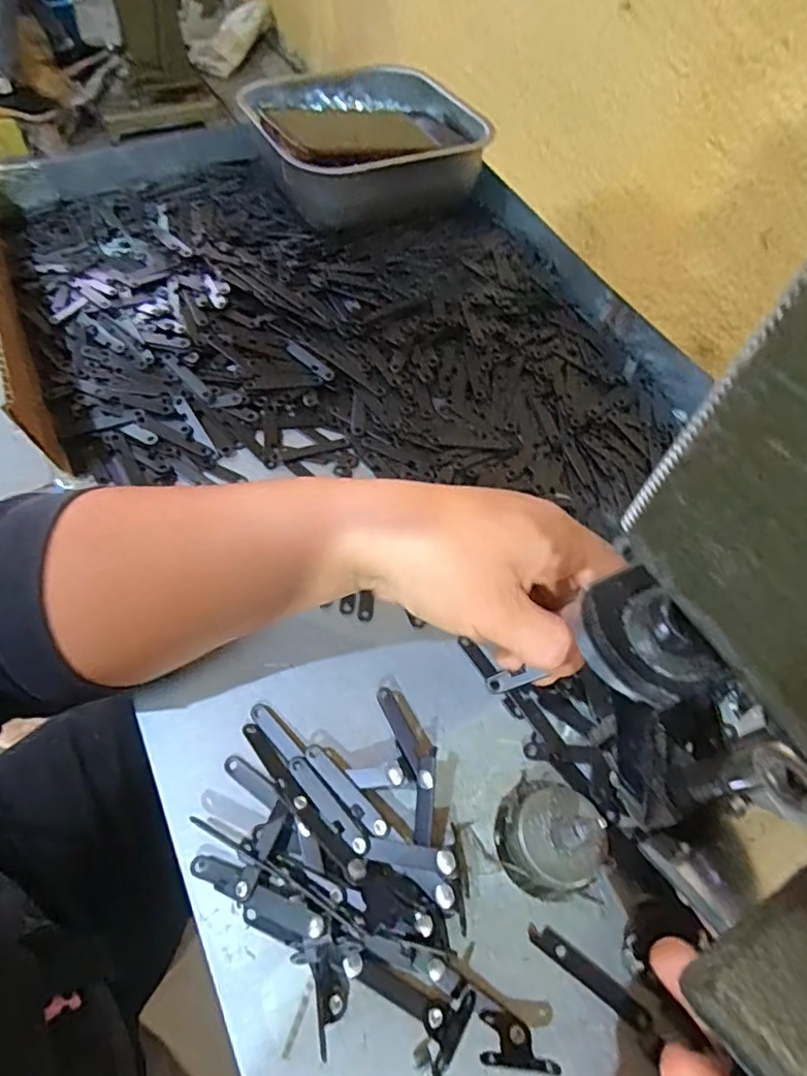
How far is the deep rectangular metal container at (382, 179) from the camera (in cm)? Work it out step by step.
Endpoints: (265, 161), (492, 125)
True size ≈ 19.4 cm
Size in pixels = sqrt((492 - 265)^2 + (161 - 125)^2) = 230 px
Focal length ≈ 590 px
Depth = focal length * true size / size in pixels = 590 * 19.4 / 230 = 49.8 cm
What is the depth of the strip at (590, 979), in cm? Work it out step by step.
Endpoints: (530, 925), (652, 1029)
True size ≈ 6.6 cm
Size in pixels = sqrt((652 - 530)^2 + (1029 - 925)^2) = 160 px
Depth = focal length * true size / size in pixels = 590 * 6.6 / 160 = 24.3 cm
